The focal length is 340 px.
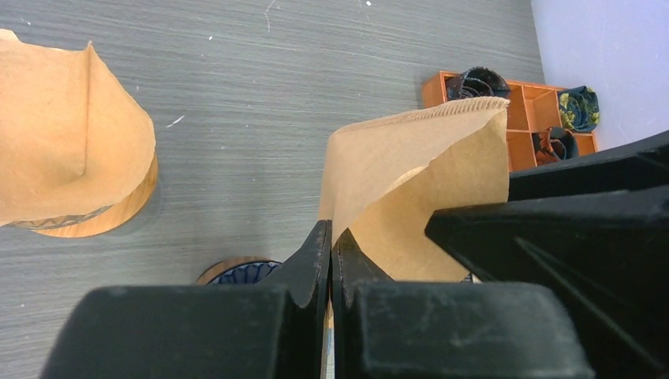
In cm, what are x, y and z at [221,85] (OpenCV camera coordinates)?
(-14.4, -13.5, 43.3)

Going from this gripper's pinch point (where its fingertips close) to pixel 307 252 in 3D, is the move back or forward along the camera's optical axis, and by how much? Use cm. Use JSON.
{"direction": "back", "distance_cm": 4.3}

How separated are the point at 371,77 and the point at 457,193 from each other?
0.425 m

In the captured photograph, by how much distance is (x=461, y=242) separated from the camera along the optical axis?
134mm

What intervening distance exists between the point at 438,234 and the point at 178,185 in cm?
33.7

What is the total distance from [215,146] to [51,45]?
20.1 cm

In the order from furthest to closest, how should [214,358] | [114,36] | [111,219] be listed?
[114,36] > [111,219] > [214,358]

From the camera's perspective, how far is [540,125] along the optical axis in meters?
0.622

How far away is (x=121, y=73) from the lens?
1.282 ft

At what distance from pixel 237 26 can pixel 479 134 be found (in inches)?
16.89

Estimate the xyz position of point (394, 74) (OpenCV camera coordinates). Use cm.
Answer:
(9.5, -18.6, 54.0)

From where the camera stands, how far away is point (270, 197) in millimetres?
431

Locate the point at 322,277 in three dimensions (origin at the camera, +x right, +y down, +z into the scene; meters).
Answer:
(-0.003, 0.022, 0.088)

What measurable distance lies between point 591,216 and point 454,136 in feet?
0.150

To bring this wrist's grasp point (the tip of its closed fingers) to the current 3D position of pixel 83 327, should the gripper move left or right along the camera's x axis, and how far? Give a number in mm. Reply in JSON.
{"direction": "left", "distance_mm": 21}

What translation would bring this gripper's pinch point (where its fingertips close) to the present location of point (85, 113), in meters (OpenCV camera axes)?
(-0.153, -0.067, 0.062)

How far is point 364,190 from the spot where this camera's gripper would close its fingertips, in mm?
36

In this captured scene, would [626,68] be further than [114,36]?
Yes

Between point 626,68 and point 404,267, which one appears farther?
point 626,68

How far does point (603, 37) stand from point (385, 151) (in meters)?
0.719

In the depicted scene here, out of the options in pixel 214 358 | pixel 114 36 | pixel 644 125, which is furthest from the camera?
pixel 644 125

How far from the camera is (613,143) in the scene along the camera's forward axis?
23.76 inches

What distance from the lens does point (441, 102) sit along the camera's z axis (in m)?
0.512

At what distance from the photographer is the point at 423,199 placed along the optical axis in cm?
14.2

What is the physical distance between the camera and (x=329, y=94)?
1.605 feet

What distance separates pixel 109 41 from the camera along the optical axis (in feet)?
1.287

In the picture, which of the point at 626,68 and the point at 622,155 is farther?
the point at 626,68
